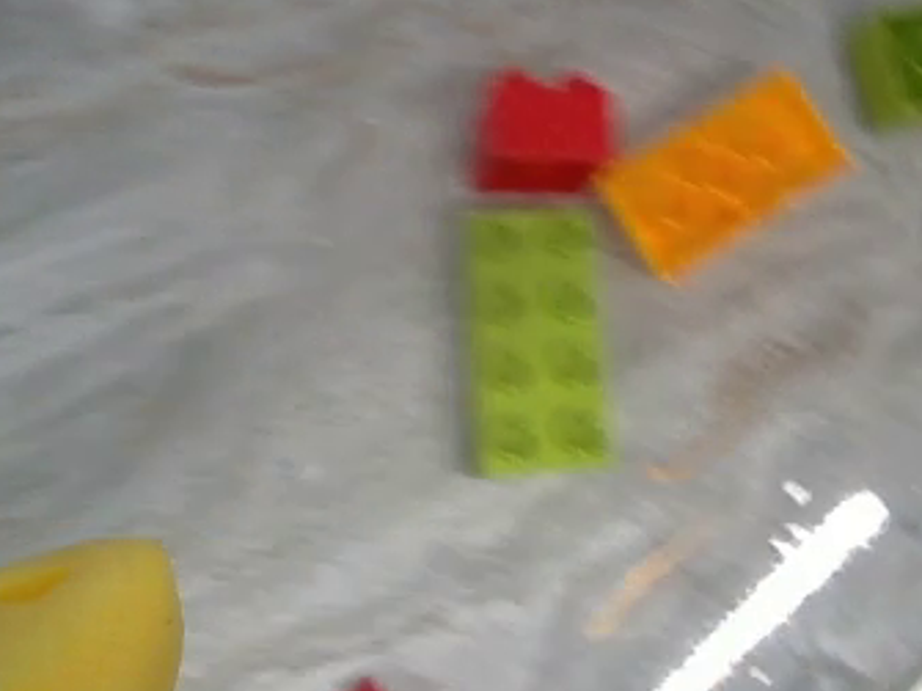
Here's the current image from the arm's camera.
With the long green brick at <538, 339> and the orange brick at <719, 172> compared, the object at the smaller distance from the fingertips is the long green brick.
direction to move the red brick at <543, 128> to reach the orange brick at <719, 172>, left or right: right
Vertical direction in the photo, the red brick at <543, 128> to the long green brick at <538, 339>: down.
